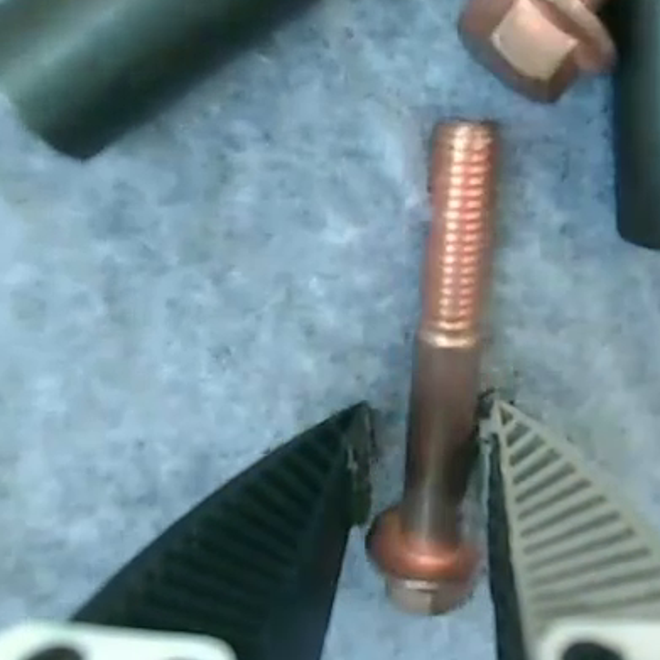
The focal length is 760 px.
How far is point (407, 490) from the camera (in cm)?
11.5
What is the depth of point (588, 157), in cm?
10.5
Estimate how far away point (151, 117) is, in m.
0.09
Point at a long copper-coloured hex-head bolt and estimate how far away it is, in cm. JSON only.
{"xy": [422, 549], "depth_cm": 11.5}
